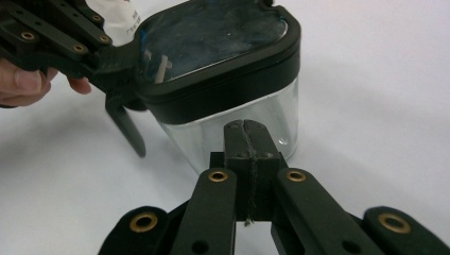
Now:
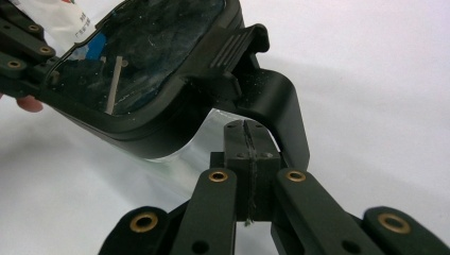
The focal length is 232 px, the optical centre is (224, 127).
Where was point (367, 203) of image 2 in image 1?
hidden
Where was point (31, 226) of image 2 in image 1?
[75, 206]
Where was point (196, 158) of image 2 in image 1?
hidden
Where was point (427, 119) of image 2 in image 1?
out of view
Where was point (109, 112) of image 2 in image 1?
moved
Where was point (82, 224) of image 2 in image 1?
hidden
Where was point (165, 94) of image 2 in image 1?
moved
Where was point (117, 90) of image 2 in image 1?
moved
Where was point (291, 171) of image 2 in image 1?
on the gripper
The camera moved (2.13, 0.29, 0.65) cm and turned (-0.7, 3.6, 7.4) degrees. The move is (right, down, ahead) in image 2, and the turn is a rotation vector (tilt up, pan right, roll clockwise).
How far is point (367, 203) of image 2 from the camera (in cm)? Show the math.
Same point in image 1: hidden, so can't triangulate
Estimated depth: about 11.6 cm
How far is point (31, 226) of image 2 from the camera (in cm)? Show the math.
Same point in image 1: (75, 206)
Lens distortion: small
Without the rotation = (75, 206) rotated by (0.7, -3.6, -7.4) degrees = (66, 226)
Disparity in x = 66 - 31 = 35 px
Pixels from centre = 66 - 224 = -158 px
Depth = (focal length * move right - pixels from centre * move ahead) / disparity = (232 * 2.13 - (-158) * 0.65) / 35 = (494.16 - (-102.7)) / 35 = 596.86 / 35 = 17.1 cm
